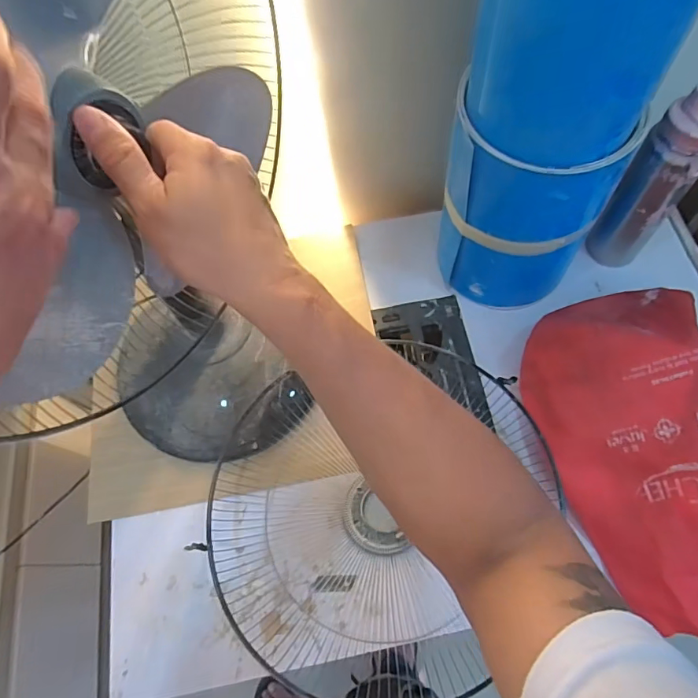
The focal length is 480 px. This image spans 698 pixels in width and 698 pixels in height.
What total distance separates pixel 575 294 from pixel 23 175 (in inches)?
26.96

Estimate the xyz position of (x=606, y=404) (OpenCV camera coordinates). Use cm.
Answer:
(30.2, 6.6, 54.5)

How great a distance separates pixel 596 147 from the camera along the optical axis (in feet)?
1.49

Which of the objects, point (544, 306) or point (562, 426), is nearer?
point (562, 426)

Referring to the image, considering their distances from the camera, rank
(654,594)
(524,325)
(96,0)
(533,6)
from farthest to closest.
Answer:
(524,325)
(654,594)
(533,6)
(96,0)

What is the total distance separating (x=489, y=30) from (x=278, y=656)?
2.214 ft

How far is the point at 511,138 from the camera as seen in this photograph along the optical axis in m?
0.47

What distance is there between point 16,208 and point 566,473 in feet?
1.93

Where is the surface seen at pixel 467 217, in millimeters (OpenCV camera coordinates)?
(145, -159, 582)

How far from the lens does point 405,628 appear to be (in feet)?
1.78

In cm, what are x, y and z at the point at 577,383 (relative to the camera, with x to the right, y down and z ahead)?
(27.5, 4.2, 55.9)

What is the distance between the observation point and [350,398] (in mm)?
300

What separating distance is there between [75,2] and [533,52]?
1.125 feet

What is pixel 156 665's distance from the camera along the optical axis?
1.825 ft

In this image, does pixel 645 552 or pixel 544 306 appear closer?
pixel 645 552

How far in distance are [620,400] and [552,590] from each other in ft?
1.18

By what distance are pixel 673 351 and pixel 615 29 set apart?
0.34 metres

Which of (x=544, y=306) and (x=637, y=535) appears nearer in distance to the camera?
(x=637, y=535)

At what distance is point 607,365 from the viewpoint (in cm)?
54.8

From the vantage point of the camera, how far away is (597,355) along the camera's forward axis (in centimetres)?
55.1

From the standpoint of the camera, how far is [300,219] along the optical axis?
772 mm

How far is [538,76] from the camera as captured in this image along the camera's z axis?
424mm

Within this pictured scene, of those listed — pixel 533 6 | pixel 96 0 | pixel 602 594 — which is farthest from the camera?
pixel 533 6
